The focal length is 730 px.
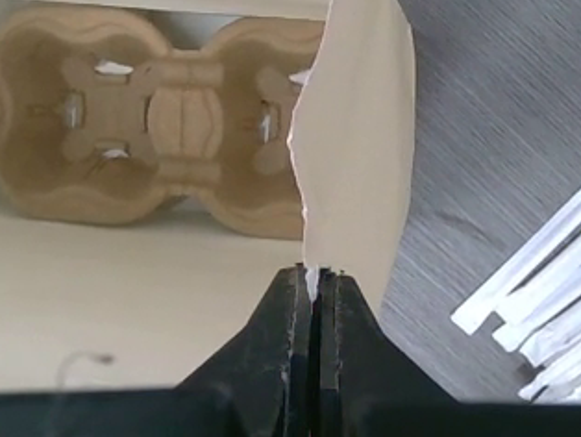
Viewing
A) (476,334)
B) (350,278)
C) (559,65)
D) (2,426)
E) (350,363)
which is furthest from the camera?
(476,334)

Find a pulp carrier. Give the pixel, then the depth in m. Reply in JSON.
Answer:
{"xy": [156, 121], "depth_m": 0.305}

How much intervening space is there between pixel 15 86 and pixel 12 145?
0.027 m

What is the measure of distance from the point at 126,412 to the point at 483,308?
36.9 centimetres

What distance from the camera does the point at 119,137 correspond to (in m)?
0.320

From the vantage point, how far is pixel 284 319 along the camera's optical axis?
0.367 feet

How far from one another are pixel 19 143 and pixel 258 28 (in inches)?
4.63

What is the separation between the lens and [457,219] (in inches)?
14.97

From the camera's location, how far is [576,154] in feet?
1.188

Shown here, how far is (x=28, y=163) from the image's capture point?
32.6 centimetres

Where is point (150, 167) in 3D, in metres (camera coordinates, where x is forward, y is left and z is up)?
(0.321, 0.061, 0.022)

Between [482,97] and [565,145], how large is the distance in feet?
0.162

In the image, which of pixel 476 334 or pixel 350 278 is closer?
pixel 350 278

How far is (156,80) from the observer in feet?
0.987

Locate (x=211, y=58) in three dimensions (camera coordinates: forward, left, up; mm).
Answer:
(290, 31, 64)

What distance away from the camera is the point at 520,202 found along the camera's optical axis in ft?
1.221

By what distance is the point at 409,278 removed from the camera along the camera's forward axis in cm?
39.2

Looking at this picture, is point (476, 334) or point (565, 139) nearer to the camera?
point (565, 139)
